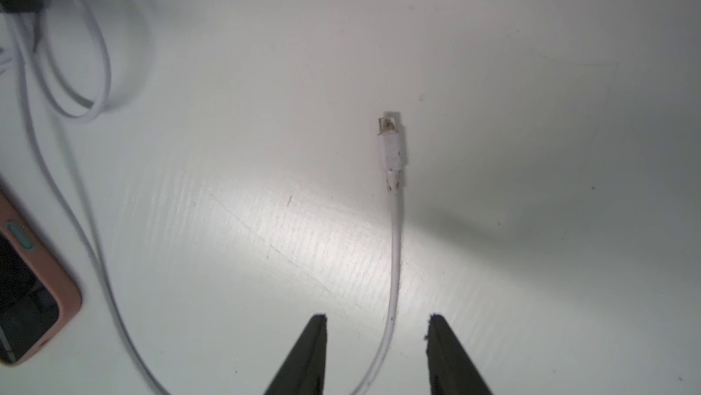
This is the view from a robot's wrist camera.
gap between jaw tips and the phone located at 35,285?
8.6 in
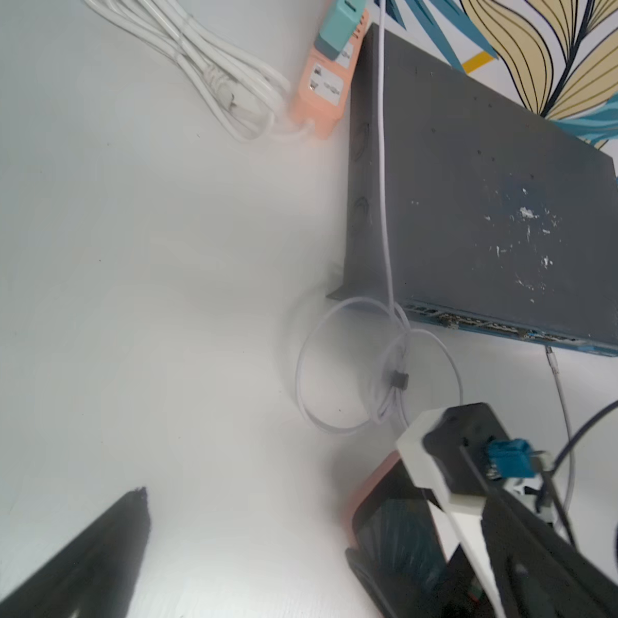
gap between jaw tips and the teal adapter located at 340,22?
14.4 in
